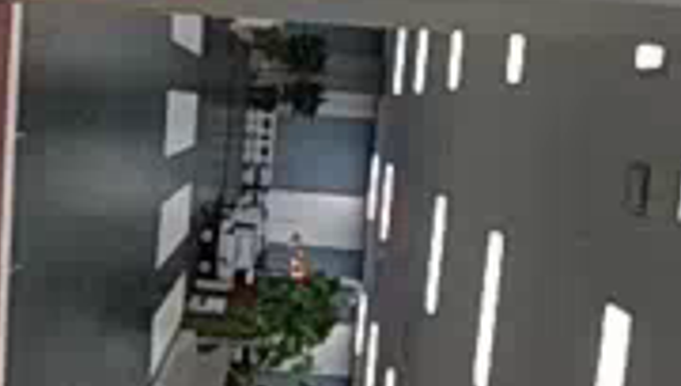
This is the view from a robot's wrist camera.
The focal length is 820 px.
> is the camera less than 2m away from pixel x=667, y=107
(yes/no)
No.
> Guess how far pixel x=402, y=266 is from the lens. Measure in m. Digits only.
8.94
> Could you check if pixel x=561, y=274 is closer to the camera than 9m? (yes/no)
Yes.
